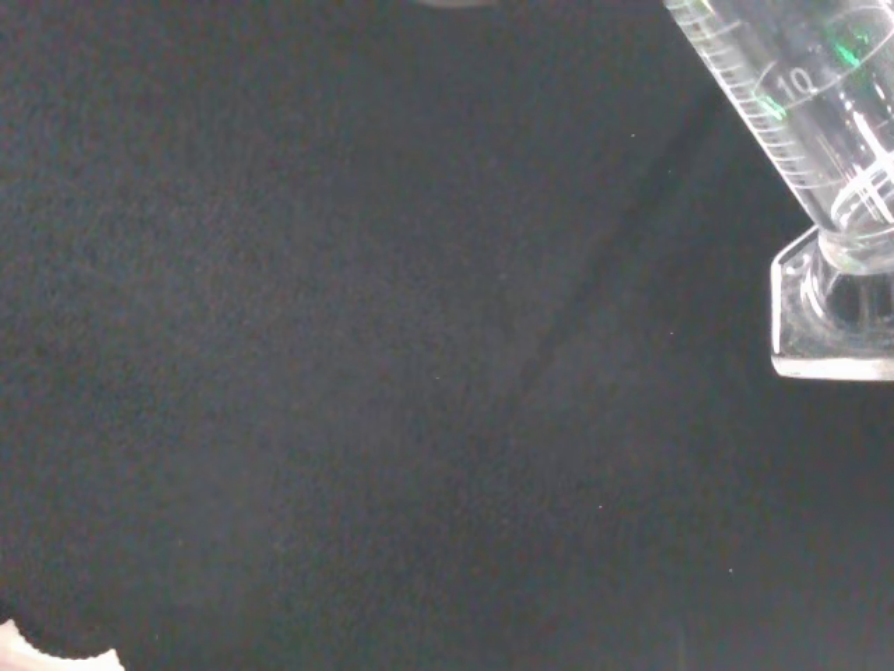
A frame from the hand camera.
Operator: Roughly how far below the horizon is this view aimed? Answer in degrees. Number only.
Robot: 68
